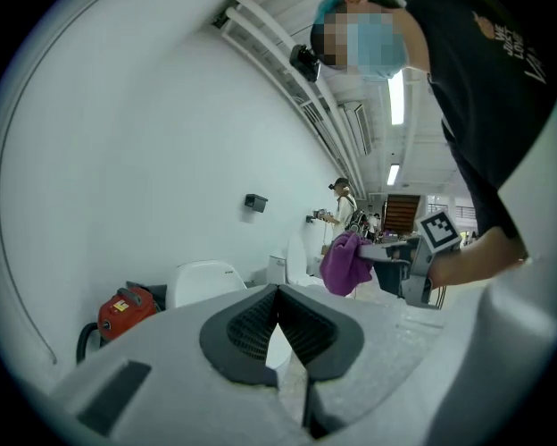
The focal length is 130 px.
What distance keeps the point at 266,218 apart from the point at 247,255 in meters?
0.411

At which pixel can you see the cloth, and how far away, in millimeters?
(345, 262), 256 millimeters

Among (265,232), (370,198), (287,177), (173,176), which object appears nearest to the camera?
(173,176)

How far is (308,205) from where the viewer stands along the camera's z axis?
2027mm

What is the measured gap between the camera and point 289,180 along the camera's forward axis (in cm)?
159.2

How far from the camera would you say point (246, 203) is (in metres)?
1.137

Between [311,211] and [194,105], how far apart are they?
1948 millimetres

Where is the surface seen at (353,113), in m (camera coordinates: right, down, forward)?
(1.124, -1.629, 1.500)

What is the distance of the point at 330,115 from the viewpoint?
5.369ft

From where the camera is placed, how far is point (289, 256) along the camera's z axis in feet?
3.770

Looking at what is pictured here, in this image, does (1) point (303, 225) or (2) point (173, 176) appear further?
(1) point (303, 225)

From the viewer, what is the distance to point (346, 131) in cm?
183.9

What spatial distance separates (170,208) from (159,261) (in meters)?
0.344

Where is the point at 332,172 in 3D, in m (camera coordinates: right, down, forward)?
(1.195, -1.104, 2.749)

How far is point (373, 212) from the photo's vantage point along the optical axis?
4.887m

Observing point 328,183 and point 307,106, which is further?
point 328,183

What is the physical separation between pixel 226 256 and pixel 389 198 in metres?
6.194

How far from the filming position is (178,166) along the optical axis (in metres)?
0.700
